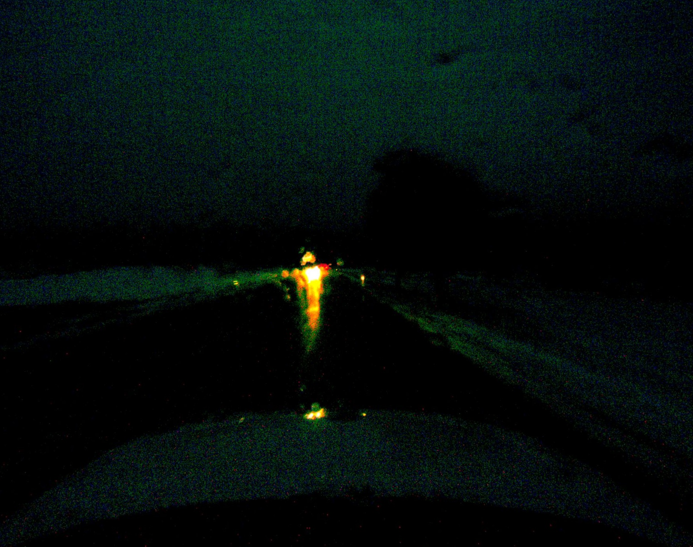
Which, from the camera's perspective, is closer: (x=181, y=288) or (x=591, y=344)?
(x=591, y=344)

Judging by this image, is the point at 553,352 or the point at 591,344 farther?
the point at 591,344

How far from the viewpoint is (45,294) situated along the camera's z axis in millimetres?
16739

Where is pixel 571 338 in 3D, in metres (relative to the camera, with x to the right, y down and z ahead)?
(6.28, 1.79, 11.30)

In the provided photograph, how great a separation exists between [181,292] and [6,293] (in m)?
9.62

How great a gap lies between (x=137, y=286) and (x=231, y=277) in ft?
20.3

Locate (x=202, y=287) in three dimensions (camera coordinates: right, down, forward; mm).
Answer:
(-11474, 1106, 29904)

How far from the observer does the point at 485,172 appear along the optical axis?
55.7ft

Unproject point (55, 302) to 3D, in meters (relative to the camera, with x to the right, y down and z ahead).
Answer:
(-11.73, 1.15, 14.89)

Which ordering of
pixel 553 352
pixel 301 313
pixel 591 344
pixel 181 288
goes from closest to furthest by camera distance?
pixel 553 352
pixel 591 344
pixel 301 313
pixel 181 288

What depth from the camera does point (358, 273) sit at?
90.4ft

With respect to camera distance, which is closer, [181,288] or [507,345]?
[507,345]

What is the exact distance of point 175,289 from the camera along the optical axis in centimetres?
2593

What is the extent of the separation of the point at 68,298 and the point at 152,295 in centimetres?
591

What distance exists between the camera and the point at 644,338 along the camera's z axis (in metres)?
12.8

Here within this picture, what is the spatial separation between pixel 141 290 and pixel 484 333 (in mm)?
21078

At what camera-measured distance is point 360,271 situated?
90.6 feet

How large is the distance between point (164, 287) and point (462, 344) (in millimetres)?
24237

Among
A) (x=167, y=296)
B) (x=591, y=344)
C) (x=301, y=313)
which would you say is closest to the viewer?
(x=591, y=344)

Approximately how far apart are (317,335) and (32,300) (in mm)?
13376

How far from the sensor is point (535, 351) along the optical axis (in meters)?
7.95

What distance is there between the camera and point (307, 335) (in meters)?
8.61

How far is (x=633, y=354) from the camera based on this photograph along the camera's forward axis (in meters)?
8.98
